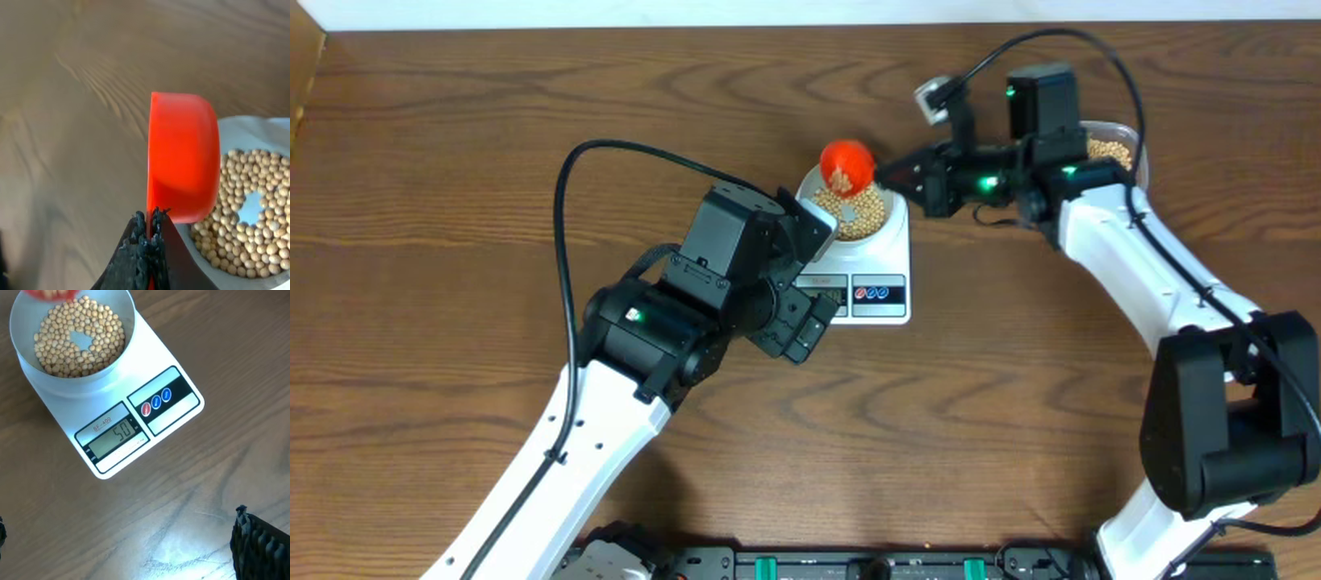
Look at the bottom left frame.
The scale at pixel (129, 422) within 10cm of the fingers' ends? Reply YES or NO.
NO.
